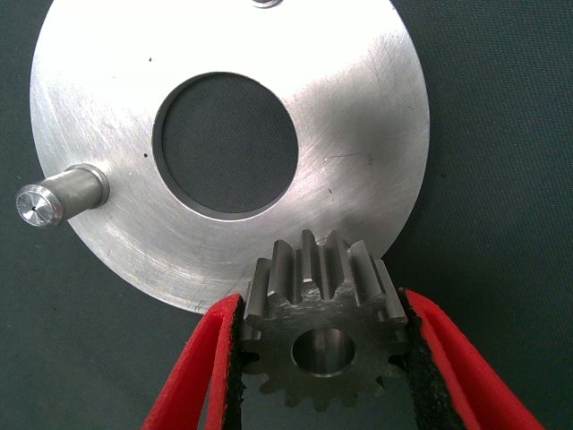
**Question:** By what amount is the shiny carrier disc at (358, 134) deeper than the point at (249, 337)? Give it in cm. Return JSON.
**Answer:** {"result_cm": 2.7}

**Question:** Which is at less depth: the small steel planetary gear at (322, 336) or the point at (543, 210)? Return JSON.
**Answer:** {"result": "small steel planetary gear at (322, 336)"}

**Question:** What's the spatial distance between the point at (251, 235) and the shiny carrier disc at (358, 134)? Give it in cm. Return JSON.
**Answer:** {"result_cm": 4.9}

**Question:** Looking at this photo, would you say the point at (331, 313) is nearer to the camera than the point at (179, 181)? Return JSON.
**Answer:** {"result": true}

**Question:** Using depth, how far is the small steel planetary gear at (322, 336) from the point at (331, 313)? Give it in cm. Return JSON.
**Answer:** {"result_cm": 1.3}

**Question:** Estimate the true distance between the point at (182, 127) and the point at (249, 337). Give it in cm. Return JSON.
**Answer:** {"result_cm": 7.3}

